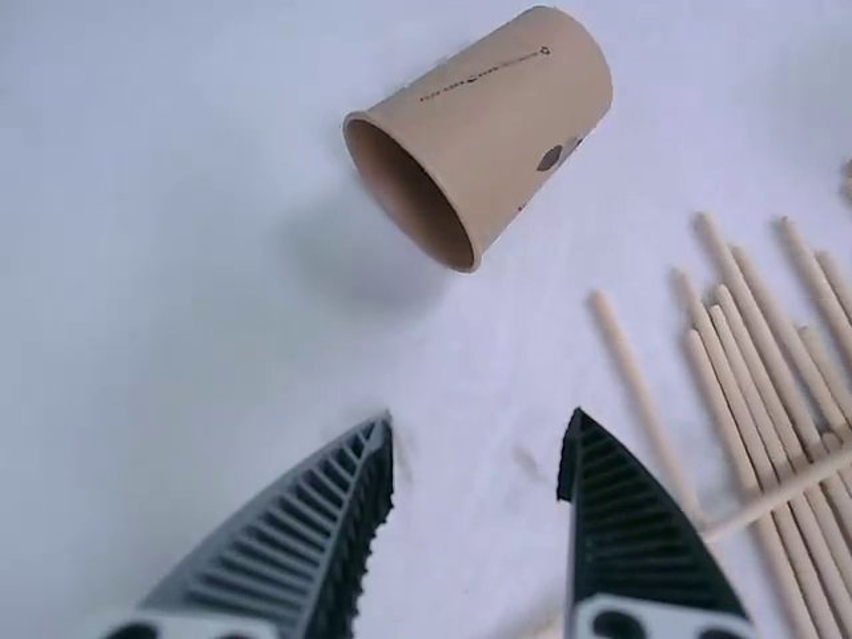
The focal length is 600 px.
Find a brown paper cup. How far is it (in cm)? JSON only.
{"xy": [454, 153], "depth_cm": 20.2}
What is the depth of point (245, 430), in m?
0.253
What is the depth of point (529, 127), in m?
0.215
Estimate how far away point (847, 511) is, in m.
0.206
